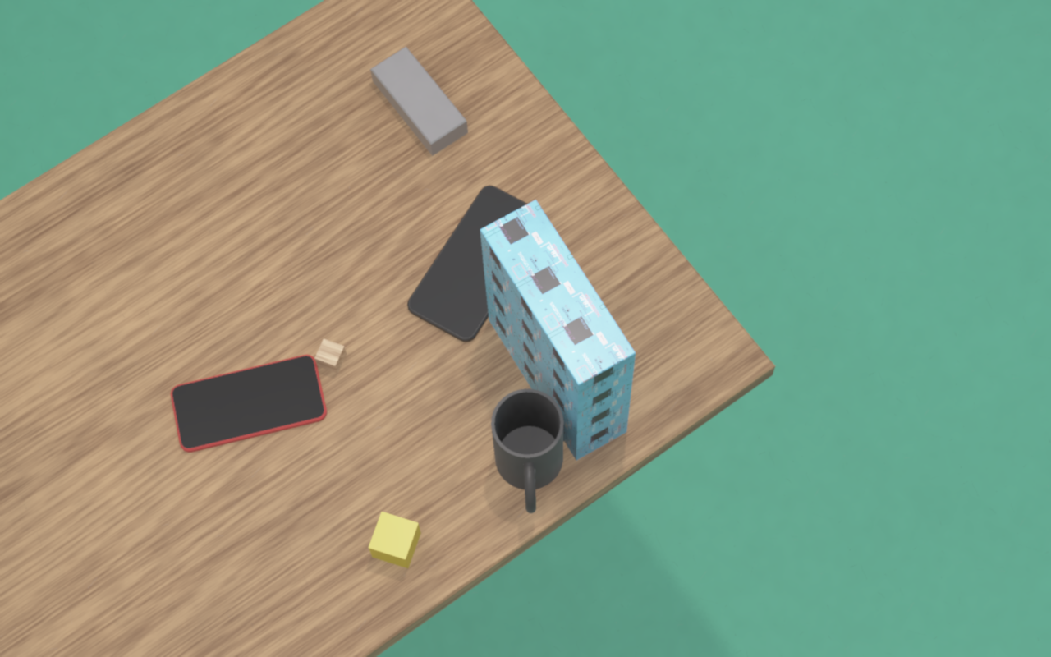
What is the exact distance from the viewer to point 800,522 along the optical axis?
2.413m

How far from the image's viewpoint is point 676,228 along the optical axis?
101.35 inches

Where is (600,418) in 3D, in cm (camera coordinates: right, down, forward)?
(6.9, 8.2, 163.4)

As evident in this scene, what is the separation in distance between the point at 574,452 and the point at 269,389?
30.2 centimetres

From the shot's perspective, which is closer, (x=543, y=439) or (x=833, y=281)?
(x=543, y=439)

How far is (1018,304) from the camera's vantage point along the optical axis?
2.523 m

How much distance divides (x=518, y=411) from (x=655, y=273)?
218mm

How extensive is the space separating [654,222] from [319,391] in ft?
1.232

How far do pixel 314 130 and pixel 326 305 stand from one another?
197 millimetres

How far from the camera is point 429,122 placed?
1817mm

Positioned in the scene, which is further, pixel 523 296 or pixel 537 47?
pixel 537 47

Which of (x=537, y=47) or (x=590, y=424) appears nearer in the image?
(x=590, y=424)

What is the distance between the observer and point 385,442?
1724mm

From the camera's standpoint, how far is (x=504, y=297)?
1625 mm

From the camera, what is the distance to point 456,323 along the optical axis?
1.758 meters

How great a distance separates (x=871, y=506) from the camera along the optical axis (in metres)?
2.420

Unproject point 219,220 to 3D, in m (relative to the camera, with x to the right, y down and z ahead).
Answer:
(-0.310, -0.109, 1.813)

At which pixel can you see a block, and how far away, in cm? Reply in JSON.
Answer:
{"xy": [330, 356], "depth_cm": 173.4}
